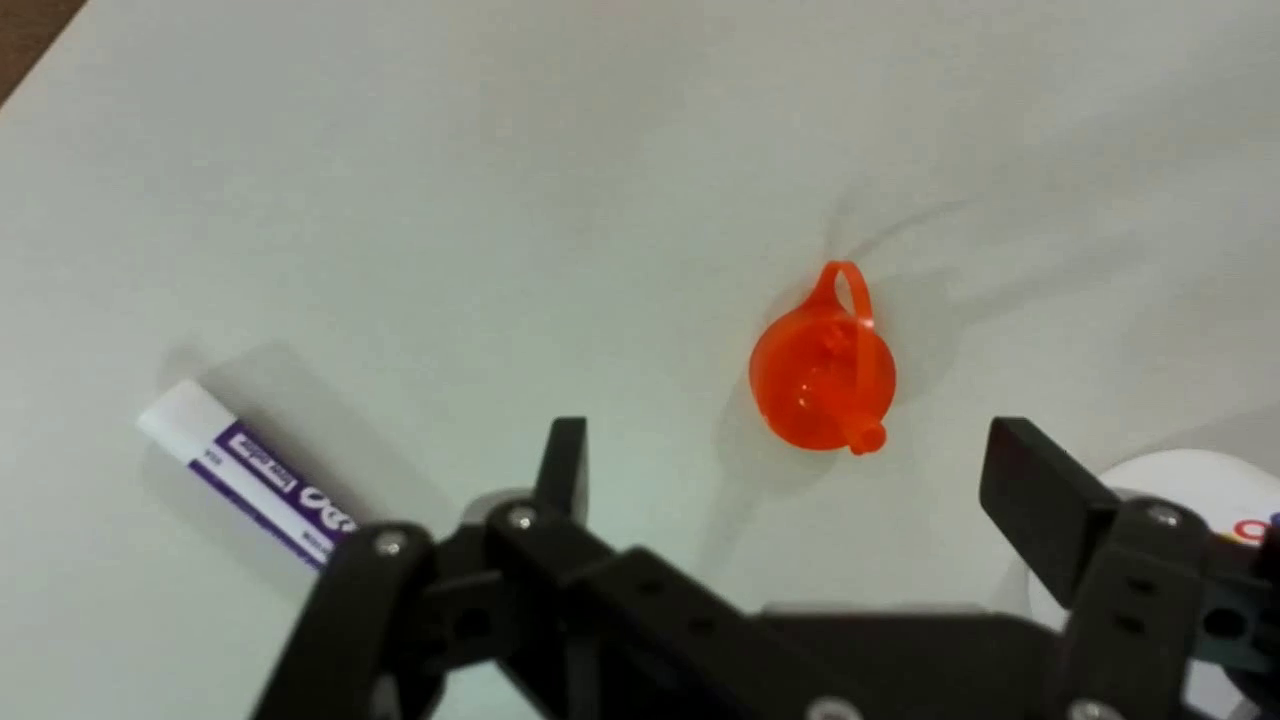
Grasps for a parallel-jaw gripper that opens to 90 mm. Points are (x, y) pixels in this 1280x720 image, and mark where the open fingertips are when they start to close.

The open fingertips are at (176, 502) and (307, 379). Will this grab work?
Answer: Yes

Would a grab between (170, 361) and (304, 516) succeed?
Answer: No

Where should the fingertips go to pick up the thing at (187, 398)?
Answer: [[156, 473], [351, 442]]

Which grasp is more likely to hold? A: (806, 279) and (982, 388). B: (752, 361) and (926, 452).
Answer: B

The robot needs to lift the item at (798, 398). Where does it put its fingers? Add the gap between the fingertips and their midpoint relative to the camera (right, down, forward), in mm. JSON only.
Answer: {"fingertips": [[740, 373], [905, 471]], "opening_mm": 56, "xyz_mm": [49, 17, 199]}

